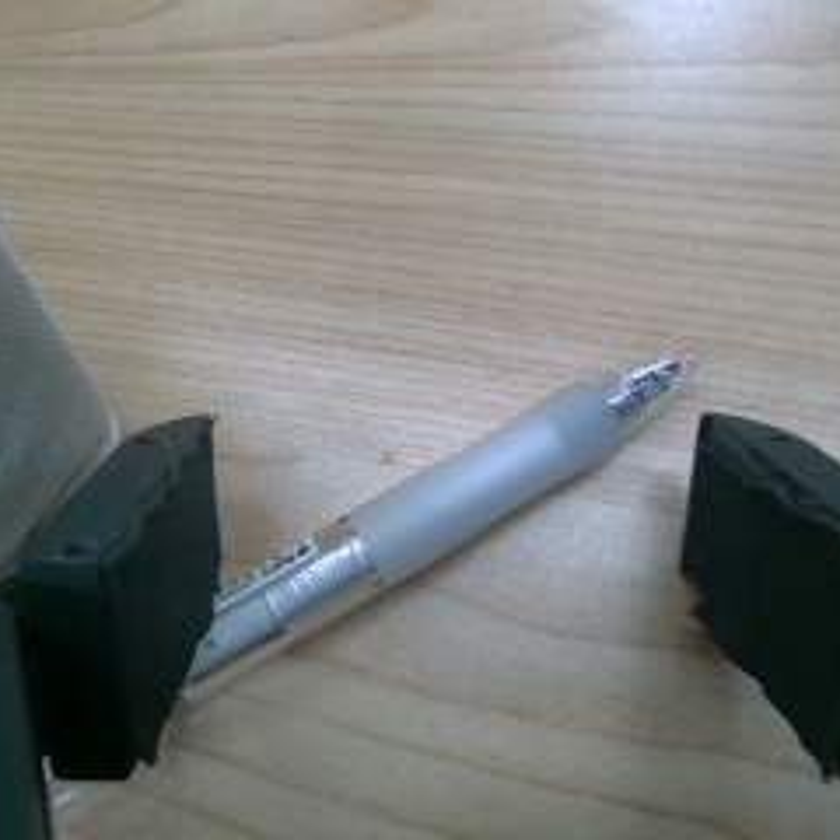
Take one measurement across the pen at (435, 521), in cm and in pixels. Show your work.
Real span ≈ 1.1 cm
Endpoints: (410, 479), (451, 548)
Apparent span = √((451 − 410)² + (548 − 479)²) = 80 px
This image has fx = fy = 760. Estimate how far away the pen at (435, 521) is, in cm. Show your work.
Depth = focal length × real span ÷ apparent span = 760 × 1.1 ÷ 80 = 10.5 cm
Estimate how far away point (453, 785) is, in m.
0.098
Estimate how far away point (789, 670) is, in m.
0.073
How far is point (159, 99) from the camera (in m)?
0.145
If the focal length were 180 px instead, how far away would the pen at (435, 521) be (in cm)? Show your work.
Depth = focal length × real span ÷ apparent span = 180 × 1.1 ÷ 80 = 2.5 cm
